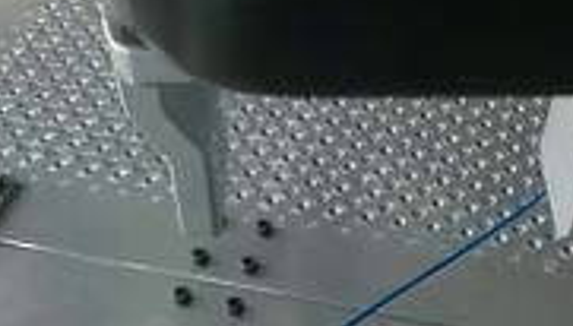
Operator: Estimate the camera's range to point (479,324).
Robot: 0.517m
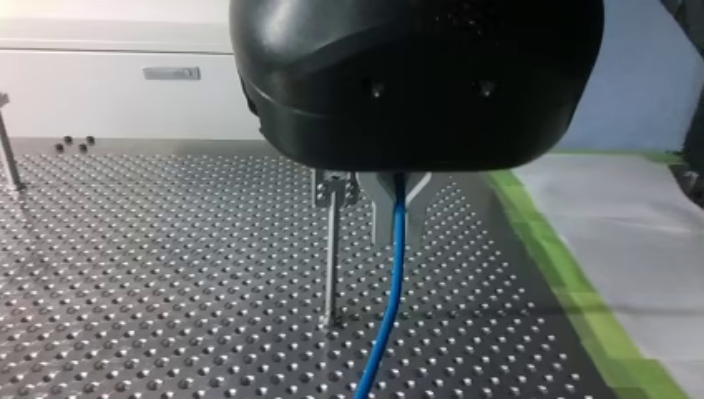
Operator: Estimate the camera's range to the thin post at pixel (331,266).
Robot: 0.375m
